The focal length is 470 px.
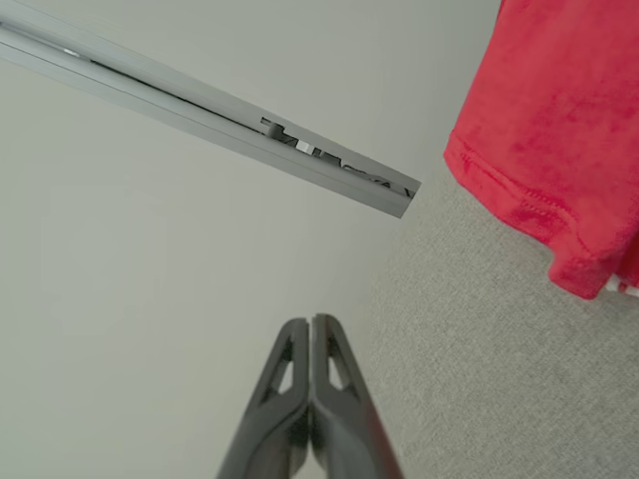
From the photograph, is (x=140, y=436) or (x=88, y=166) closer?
(x=88, y=166)

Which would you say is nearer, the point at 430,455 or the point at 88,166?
the point at 430,455

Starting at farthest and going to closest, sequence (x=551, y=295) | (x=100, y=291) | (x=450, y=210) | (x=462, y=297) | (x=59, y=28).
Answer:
(x=100, y=291) → (x=59, y=28) → (x=450, y=210) → (x=462, y=297) → (x=551, y=295)

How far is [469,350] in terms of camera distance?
252mm

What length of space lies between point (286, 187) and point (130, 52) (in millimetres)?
278

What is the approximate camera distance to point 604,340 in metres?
0.179

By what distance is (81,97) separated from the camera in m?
0.640

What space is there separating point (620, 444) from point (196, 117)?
624mm

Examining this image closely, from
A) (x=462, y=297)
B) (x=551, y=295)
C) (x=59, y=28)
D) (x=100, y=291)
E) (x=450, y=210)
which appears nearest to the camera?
(x=551, y=295)

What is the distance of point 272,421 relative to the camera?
0.248ft

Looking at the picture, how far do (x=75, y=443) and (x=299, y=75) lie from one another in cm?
82.6

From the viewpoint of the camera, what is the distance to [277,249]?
756mm

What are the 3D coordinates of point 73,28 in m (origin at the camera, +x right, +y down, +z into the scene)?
(-0.319, -0.275, 0.601)

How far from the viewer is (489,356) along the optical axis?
0.766 feet

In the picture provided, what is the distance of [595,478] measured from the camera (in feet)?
0.531

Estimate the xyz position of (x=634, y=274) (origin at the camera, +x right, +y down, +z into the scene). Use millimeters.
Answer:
(106, 12, 160)

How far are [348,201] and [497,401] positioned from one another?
0.528 meters

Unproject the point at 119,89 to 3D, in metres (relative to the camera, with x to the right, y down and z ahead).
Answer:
(-0.275, -0.205, 0.640)

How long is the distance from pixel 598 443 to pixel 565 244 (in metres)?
0.071

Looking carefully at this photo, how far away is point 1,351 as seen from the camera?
809mm

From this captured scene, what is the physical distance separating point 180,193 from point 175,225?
2.11 inches

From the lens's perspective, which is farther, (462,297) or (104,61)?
(104,61)

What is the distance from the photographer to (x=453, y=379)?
25.4 cm
